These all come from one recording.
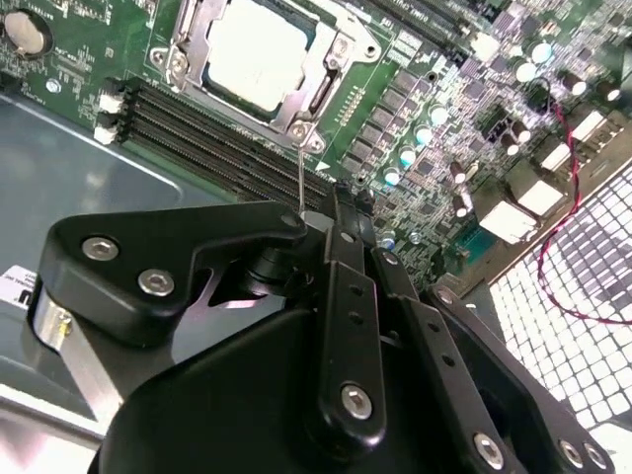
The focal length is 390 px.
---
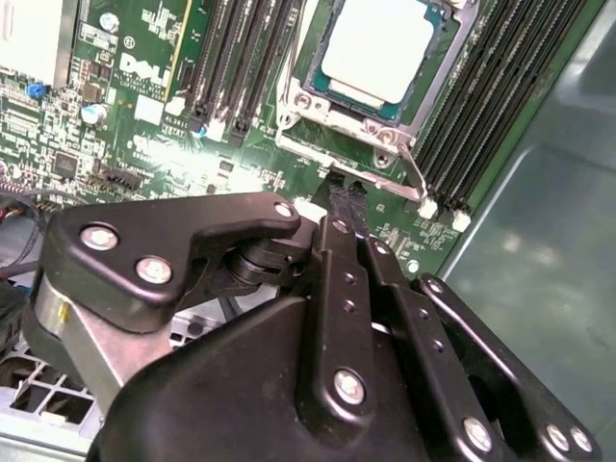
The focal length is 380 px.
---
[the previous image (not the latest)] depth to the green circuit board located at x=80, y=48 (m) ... 0.207
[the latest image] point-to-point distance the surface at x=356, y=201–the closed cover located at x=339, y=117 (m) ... 0.057
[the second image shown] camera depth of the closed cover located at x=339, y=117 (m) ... 0.191
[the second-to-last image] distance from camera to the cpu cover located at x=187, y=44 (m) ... 0.193
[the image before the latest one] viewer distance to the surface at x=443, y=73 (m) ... 0.188
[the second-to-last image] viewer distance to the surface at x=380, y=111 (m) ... 0.195
